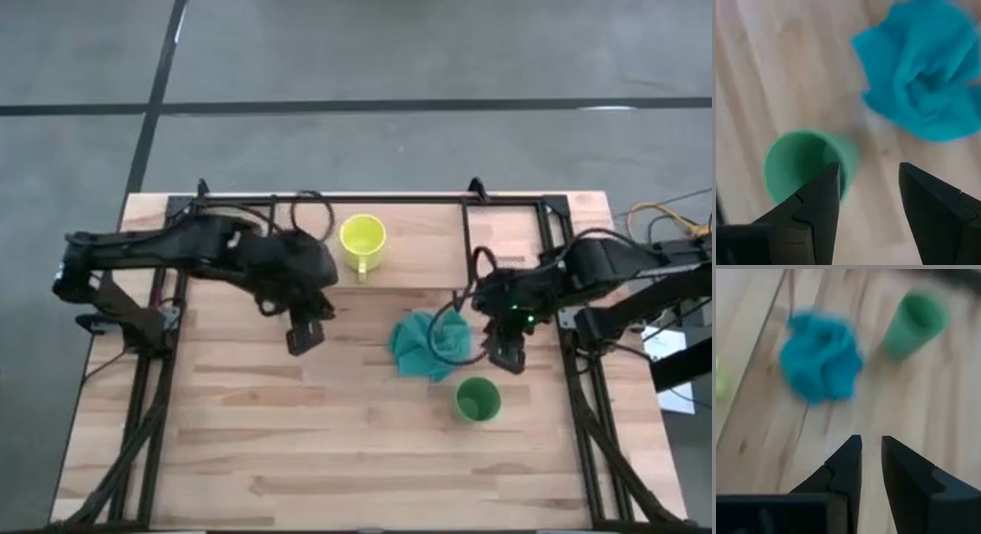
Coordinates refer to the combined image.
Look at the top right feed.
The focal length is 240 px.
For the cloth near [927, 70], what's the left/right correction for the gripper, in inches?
right 2.9 in
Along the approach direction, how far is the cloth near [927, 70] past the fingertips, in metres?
0.180 m
